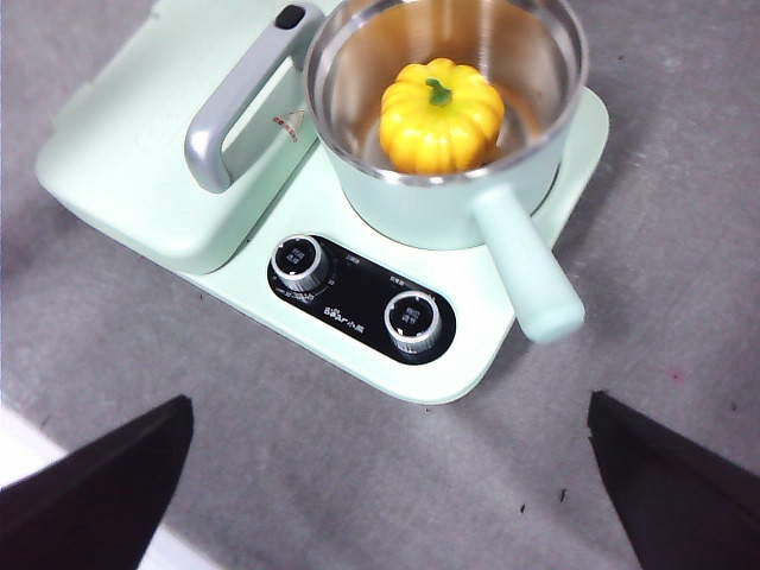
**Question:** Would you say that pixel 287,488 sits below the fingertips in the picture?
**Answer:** yes

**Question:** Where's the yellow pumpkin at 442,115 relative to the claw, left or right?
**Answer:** right

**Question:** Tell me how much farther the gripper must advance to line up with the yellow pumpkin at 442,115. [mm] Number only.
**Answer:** 234

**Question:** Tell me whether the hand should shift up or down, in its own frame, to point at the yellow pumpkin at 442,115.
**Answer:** up

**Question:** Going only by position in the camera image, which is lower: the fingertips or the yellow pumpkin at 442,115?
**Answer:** the fingertips

